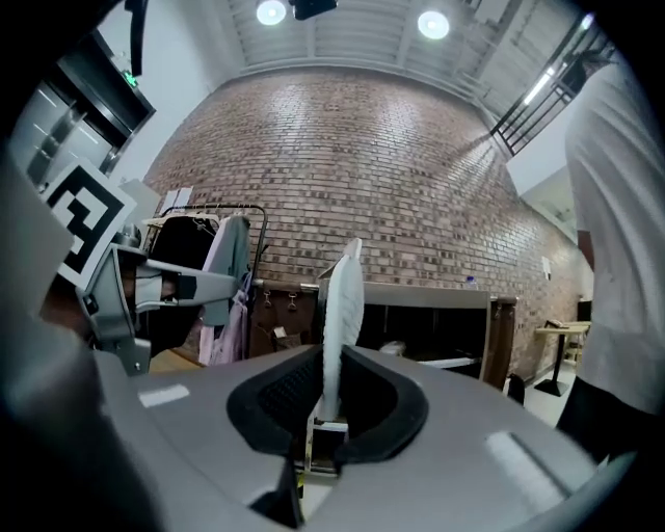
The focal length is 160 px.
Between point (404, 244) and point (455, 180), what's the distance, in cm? That's roughly 101.5 cm.
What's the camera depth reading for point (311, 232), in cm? Estimated at 108.1 cm.
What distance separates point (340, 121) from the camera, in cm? Approximately 134.2 cm.
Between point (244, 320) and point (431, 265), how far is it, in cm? Just about 125.2 cm.
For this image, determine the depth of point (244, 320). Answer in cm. Close to 69.1 cm.
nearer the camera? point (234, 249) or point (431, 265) Closer: point (234, 249)
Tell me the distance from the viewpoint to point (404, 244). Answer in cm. Roughly 108.3 cm.
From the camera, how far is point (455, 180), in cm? About 123.4 cm.
